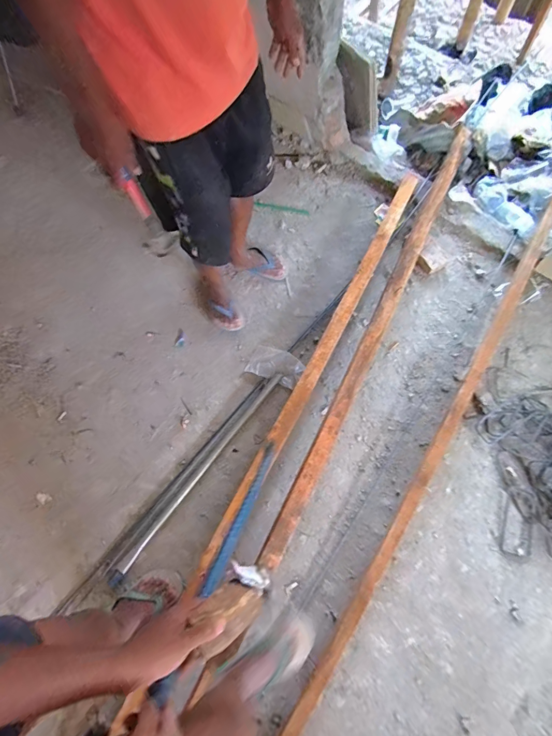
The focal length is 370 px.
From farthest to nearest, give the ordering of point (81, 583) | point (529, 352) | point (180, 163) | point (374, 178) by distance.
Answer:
point (374, 178), point (529, 352), point (81, 583), point (180, 163)

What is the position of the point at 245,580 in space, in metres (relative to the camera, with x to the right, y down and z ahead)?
(-0.045, 0.312, 0.547)

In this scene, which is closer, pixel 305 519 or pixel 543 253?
pixel 305 519

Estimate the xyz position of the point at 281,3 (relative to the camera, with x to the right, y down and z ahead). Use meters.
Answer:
(0.012, -0.764, 0.783)

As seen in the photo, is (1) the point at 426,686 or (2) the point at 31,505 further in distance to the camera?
(2) the point at 31,505

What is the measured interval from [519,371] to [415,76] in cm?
167.6

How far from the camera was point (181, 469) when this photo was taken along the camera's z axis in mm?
1245

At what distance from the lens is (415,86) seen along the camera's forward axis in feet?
6.351

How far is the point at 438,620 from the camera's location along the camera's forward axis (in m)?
1.082

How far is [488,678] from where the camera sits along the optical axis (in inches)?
40.55

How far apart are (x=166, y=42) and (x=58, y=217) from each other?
1366 mm

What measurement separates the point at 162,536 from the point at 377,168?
1.622 m

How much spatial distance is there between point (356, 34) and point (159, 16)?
199.8 centimetres

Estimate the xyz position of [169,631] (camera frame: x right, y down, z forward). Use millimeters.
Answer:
(-135, 334, 474)

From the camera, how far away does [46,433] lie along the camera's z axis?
1322mm

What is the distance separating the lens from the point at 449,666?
1043 mm

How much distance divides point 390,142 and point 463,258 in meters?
0.671

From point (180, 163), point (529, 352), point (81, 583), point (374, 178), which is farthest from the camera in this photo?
point (374, 178)

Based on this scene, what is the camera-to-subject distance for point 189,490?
1.225m

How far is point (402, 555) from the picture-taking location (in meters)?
1.142

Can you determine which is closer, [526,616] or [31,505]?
[526,616]

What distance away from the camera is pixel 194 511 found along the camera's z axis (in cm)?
120.4

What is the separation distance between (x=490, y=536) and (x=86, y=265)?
1807 millimetres
